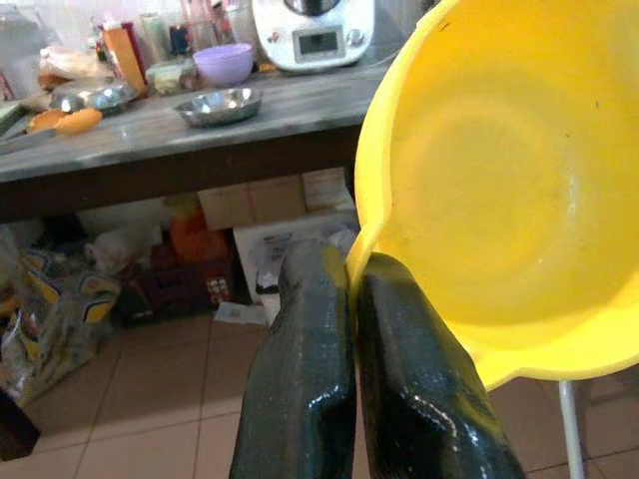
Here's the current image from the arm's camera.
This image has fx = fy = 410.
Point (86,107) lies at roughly 80.6 centimeters from the camera.
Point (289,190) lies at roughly 115.9 centimeters from the camera.
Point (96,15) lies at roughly 106.5 centimeters from the camera.
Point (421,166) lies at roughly 14.4 centimeters from the camera.
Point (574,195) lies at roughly 15.1 centimeters from the camera.
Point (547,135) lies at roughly 15.0 centimeters from the camera.
